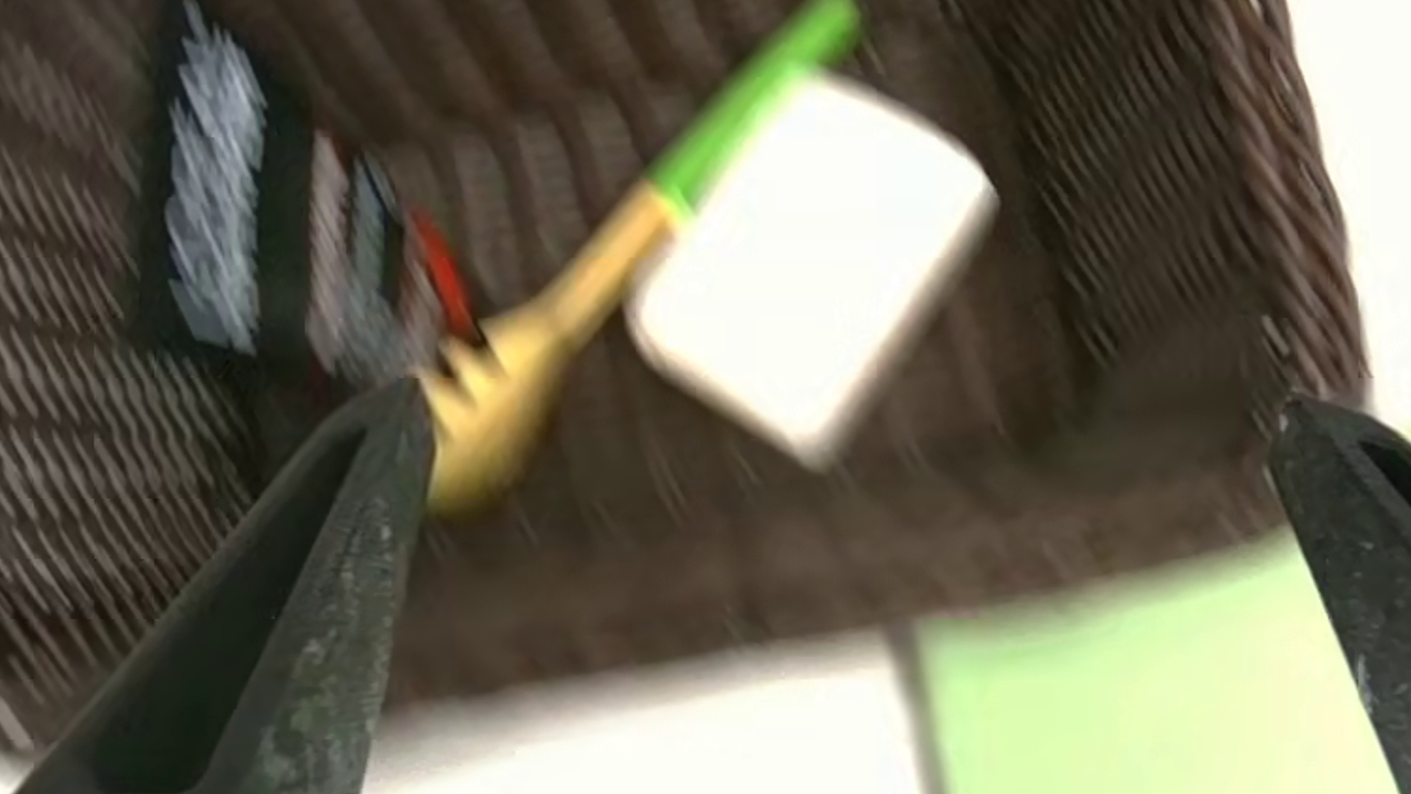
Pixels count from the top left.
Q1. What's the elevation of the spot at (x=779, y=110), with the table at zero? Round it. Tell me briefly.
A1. Its height is 5 centimeters.

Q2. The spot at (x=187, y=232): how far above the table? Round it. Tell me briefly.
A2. Its height is 14 centimeters.

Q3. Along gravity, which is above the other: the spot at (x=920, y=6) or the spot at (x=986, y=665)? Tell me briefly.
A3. The spot at (x=920, y=6) is higher.

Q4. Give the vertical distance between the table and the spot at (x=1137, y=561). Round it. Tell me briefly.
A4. It's 10 centimeters up.

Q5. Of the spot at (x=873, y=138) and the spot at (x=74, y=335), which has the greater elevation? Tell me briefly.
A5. The spot at (x=74, y=335) is higher.

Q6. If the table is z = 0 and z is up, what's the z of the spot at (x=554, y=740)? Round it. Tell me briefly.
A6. It's 0 centimeters up.

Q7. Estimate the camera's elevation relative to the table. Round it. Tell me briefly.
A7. It's 32 centimeters up.

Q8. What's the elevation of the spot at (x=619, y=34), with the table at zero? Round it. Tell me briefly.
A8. It's 4 centimeters up.

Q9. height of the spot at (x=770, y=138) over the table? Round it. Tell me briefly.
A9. It's 5 centimeters up.

